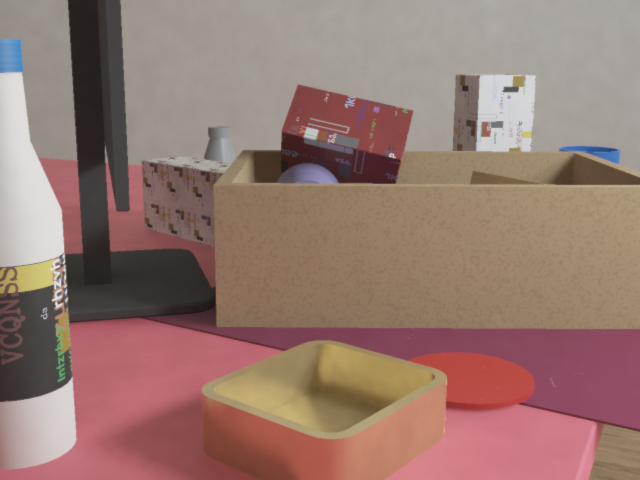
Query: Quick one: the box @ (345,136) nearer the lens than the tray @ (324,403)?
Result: nope
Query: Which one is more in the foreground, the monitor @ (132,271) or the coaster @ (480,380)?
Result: the coaster
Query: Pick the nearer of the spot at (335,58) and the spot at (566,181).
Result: the spot at (566,181)
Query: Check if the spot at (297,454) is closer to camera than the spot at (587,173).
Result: yep
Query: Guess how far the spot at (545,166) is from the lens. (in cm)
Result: 90.0 cm
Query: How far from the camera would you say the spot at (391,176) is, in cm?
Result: 83.1 cm
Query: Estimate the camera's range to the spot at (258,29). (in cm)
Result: 381.4 cm
